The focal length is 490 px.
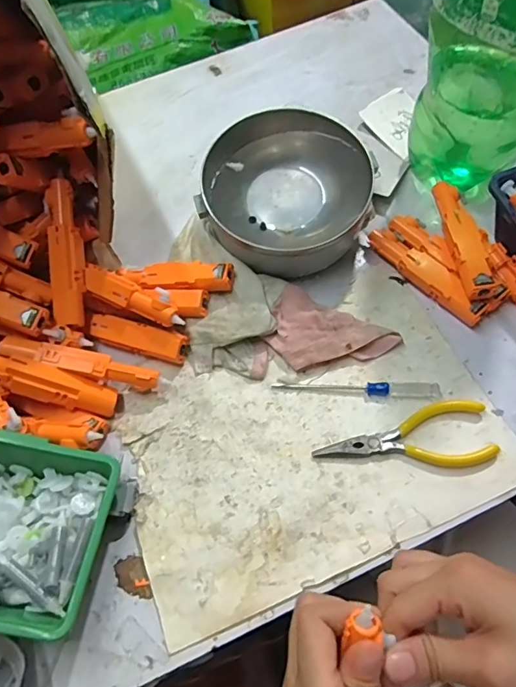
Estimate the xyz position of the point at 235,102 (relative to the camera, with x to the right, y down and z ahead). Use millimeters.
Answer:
(-25, -277, 563)

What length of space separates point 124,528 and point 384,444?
19.6 centimetres

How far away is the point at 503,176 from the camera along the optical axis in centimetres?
39.4

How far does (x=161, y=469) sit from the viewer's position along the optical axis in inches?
14.60

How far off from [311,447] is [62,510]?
181mm

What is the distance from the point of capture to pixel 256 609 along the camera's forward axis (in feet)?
1.041

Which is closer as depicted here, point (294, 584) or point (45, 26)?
point (45, 26)

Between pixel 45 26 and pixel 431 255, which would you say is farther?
pixel 431 255

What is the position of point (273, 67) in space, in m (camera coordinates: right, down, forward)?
(0.019, -0.333, 0.588)

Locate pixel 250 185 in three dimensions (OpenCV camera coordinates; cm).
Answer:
(-0.7, -14.4, 44.8)

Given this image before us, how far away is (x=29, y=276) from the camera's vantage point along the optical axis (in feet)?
1.310

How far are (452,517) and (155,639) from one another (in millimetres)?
212

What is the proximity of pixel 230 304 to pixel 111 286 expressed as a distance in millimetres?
98

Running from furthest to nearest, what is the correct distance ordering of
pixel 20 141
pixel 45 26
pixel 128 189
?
pixel 128 189, pixel 20 141, pixel 45 26

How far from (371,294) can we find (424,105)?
0.581 feet

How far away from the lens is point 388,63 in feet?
1.875

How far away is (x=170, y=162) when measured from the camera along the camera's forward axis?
52.6 centimetres

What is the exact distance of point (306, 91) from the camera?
0.564 meters

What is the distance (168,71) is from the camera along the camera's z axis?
600 mm

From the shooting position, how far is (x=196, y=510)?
35.4cm

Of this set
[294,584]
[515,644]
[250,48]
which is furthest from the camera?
[250,48]

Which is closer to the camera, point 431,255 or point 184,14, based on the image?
point 431,255

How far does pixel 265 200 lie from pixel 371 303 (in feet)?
0.439
